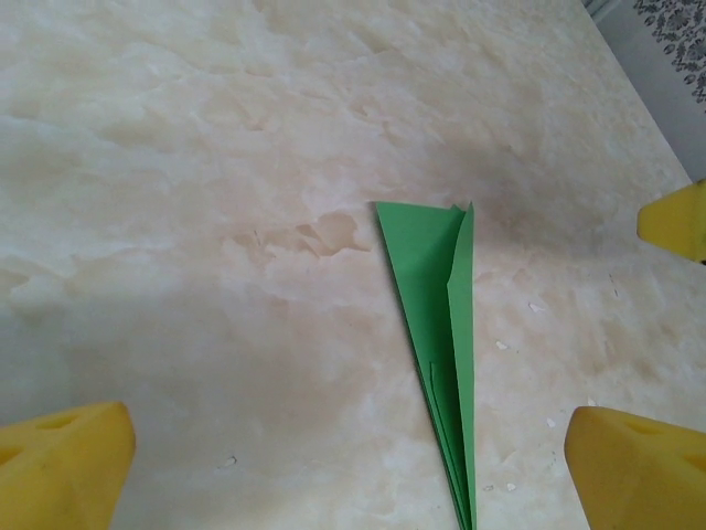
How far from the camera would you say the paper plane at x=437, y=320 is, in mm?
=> approximately 252 millimetres
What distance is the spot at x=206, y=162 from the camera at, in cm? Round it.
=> approximately 23 centimetres
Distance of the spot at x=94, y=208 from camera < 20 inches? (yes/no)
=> yes
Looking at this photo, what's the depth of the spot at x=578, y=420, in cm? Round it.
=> approximately 9 centimetres
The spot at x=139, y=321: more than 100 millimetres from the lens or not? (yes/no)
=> yes
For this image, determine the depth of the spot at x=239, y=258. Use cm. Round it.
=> approximately 21 centimetres
